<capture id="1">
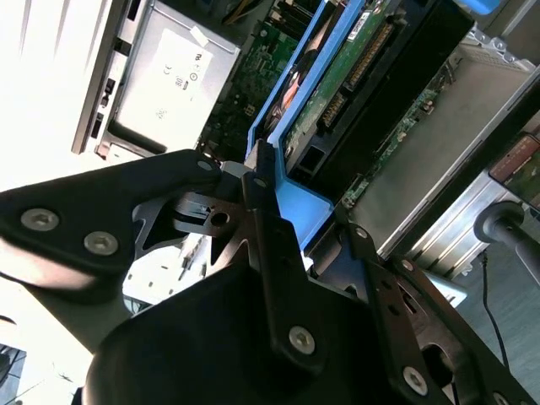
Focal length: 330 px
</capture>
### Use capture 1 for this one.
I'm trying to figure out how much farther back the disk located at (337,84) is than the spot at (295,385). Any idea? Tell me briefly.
That's about 62 mm.

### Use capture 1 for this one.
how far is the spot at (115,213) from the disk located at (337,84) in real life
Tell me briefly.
My estimate is 91 mm.

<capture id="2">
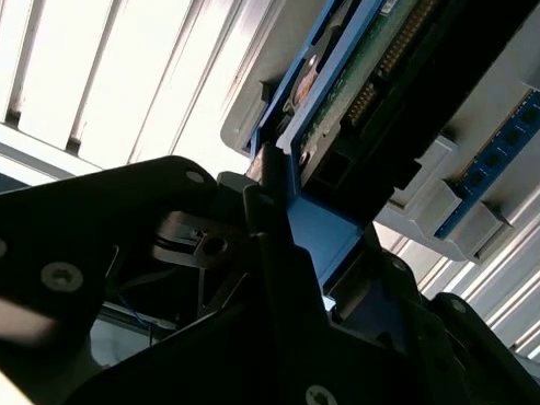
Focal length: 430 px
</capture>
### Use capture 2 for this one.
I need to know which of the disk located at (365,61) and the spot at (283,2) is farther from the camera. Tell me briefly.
The spot at (283,2).

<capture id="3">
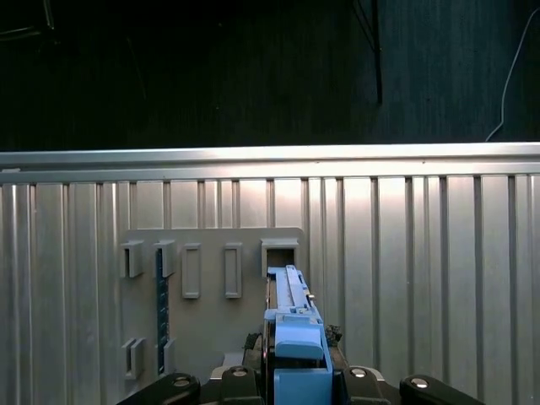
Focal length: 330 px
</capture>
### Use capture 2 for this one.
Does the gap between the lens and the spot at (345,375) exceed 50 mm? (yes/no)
Yes

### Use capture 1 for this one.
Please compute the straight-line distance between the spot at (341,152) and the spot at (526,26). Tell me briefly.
Estimated: 277 mm.

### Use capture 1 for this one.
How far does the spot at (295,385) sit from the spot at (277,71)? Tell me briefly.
About 412 mm apart.

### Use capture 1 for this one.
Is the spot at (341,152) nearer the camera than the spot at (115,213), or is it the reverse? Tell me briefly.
That would be the spot at (115,213).

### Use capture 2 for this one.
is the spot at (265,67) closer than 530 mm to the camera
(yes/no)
Yes

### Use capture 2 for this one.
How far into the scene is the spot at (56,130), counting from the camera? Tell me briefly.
Close to 282 mm.

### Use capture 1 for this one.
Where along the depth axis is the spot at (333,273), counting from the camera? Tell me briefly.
118 mm or so.

